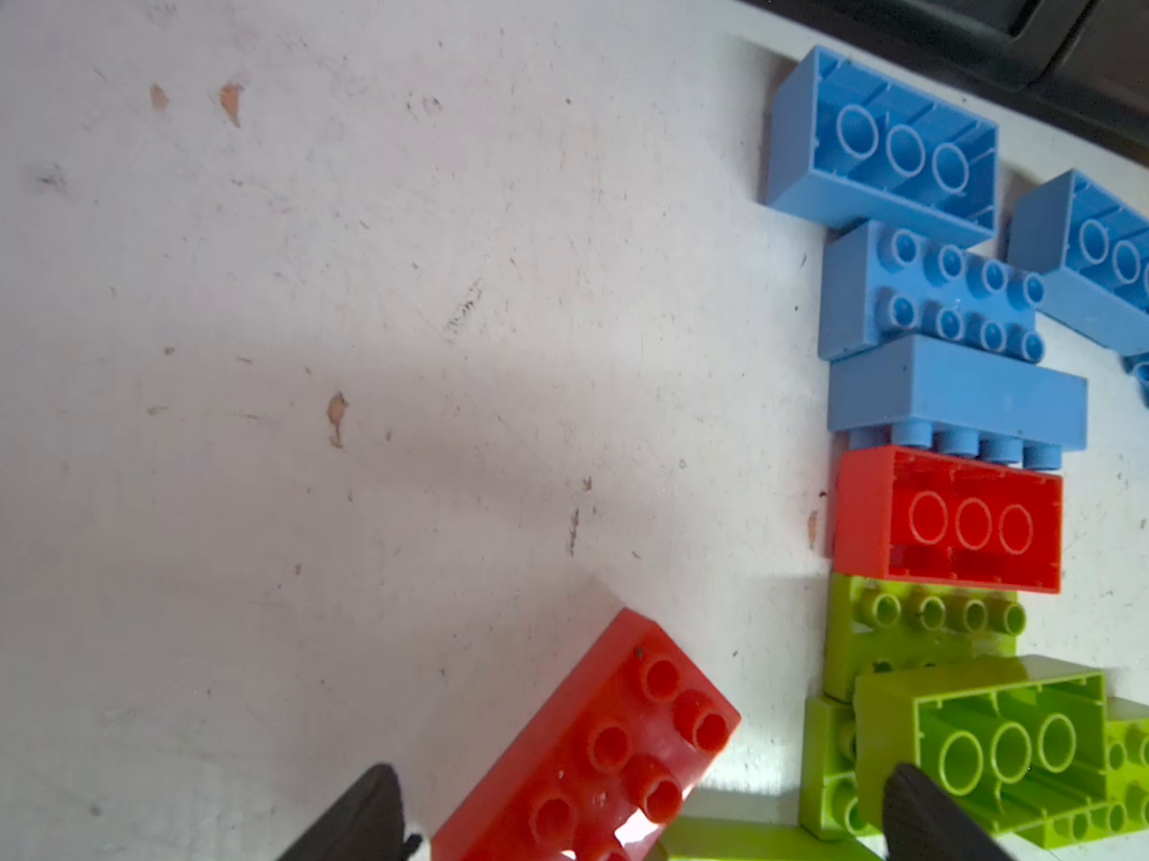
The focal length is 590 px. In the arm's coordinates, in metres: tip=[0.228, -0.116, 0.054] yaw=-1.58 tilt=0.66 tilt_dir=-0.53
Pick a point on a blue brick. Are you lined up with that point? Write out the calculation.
Blue brick: pixel (881, 153)
Where the gripper would land, going straight down: (586, 747)
Offset right in the picture ≈ 0.079 m
Offset up in the picture ≈ 0.133 m
Picture right, in the arm's axes = (cos(yaw), sin(yaw)) = (cos(-1.58), sin(-1.58)) = (-0.009, -1.000)
Picture up, in the arm's axes = (-sin(yaw), cos(yaw)) = (1.000, -0.009)
Move = offset right × picture right + offset up × picture up = 0.079 × (-0.009, -1.000) + 0.133 × (1.000, -0.009) = (0.132, -0.080) m
Goal = tip + move = (0.228, -0.116) + (0.132, -0.080) = (0.360, -0.196) m
Length of the move = √(0.132² + (-0.080)²) = 0.154 m
Lined up (within 0.02 m)? 0.154 ≥ 0.02, so no
